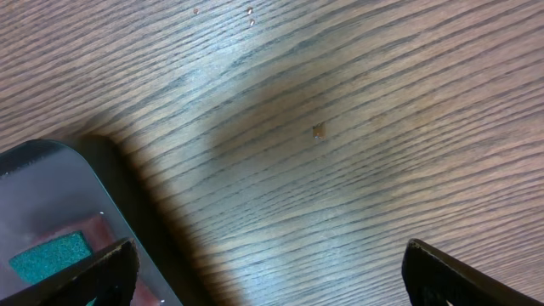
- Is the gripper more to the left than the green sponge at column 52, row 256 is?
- No.
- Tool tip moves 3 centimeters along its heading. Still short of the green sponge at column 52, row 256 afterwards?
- Yes.
